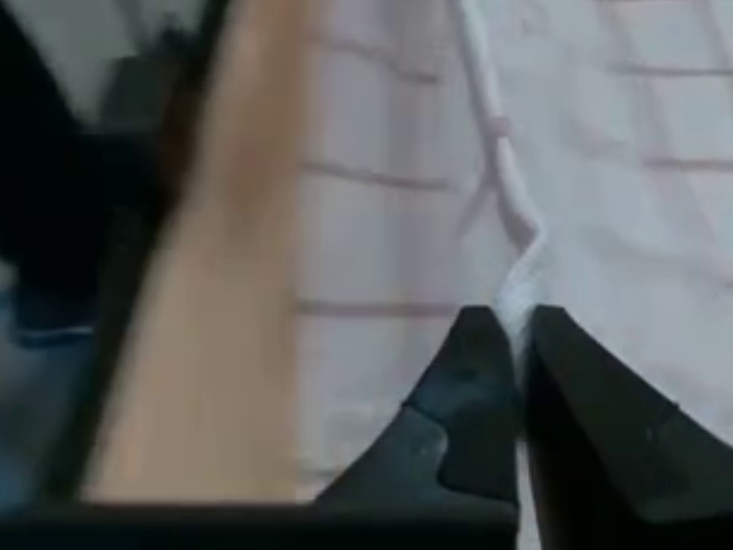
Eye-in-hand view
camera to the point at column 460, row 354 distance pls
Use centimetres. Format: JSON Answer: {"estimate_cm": 8.7}
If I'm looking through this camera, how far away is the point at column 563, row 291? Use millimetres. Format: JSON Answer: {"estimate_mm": 331}
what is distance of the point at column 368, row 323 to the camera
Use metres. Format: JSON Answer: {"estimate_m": 0.329}
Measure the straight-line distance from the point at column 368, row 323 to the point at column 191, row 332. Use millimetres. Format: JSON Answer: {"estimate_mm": 73}
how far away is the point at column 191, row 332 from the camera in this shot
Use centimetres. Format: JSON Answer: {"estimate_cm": 33.1}
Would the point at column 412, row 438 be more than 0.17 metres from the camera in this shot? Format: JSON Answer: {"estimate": false}
